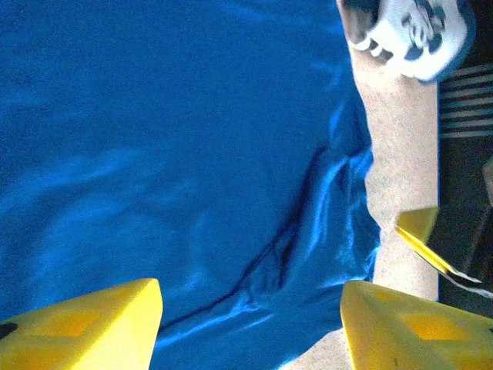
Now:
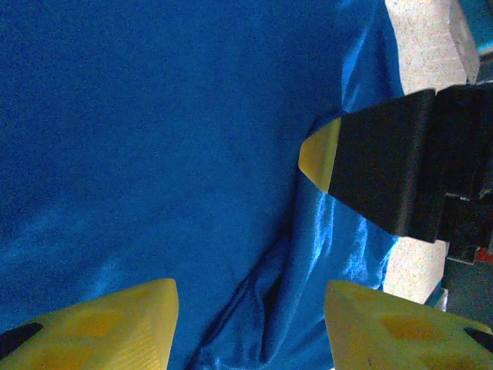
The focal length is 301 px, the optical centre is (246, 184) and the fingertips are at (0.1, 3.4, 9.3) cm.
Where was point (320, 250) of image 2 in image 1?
[318, 235]
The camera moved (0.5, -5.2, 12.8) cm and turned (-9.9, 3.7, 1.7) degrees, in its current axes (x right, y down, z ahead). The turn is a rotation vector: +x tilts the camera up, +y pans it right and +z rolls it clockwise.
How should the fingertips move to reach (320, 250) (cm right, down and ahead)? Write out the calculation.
Same point in image 1: (318, 235)
Lens distortion: small
With the camera's turn undone = (318, 235) rotated by (9.9, -3.7, -1.7) degrees = (298, 180)
Parallax in y = 180 − 250 = -70 px
Pixels from centre = 180 − 184 = -4 px
Depth = (focal length × move down − pixels from centre × move ahead) ÷ parallax = (301 × (-5.2) − (-4) × 12.8) ÷ (-70) = (-1565.2 − (-51.2)) ÷ (-70) = -1514 ÷ (-70) = 21.6 cm
Right of the camera = (x − centre x) × depth ÷ focal length = (320 − 246) × 21.6 ÷ 301 = 5.3 cm
Down from the camera = (y − centre y) × depth ÷ focal length = (250 − 184) × 21.6 ÷ 301 = 4.7 cm
From the fingertips = (right, down, depth) − fingertips = (5.3, 4.7, 21.6) − (0.1, 3.4, 9.3) = (5.2, 1.3, 12.3) cm
If I closed now, would that point be between the fingertips? no
